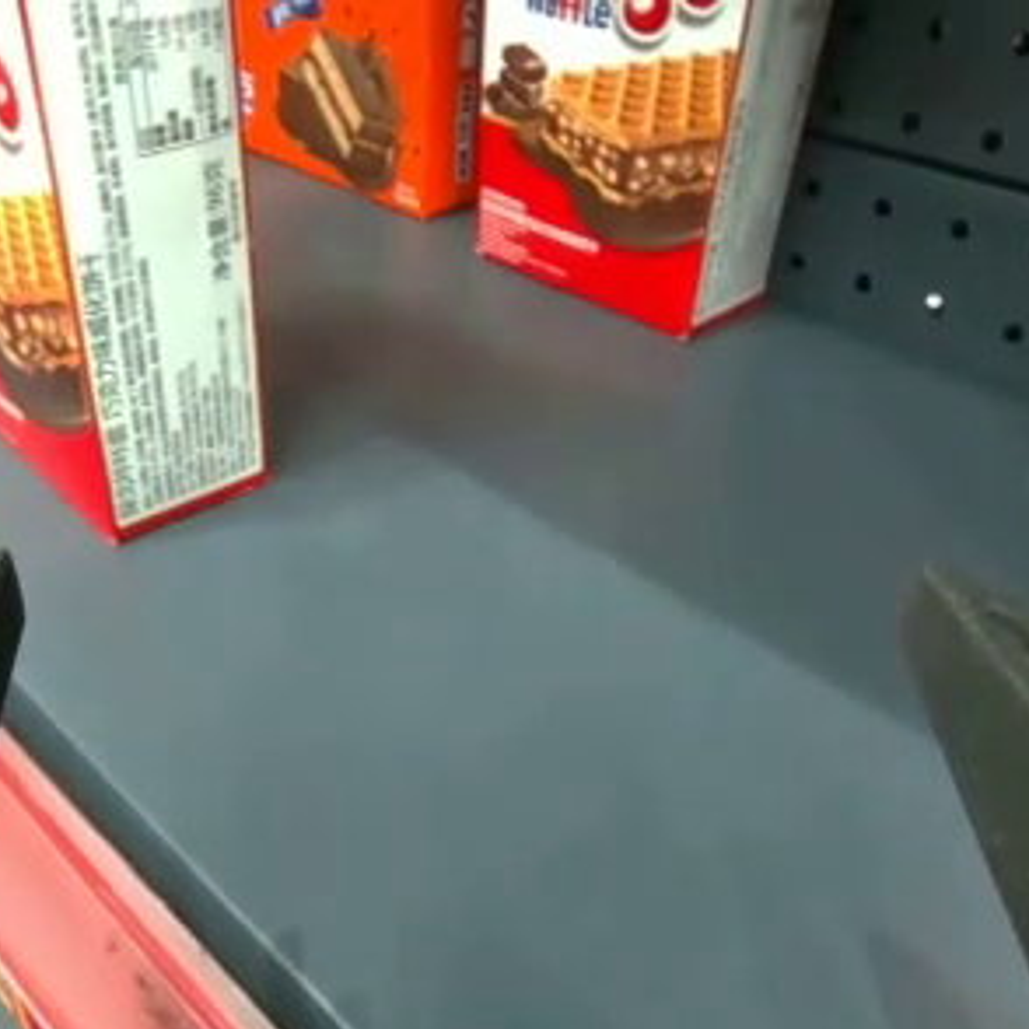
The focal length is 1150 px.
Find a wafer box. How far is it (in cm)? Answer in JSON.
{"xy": [645, 92], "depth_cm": 35.1}
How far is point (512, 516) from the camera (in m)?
0.301
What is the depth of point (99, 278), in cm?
25.3
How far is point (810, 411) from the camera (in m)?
0.344
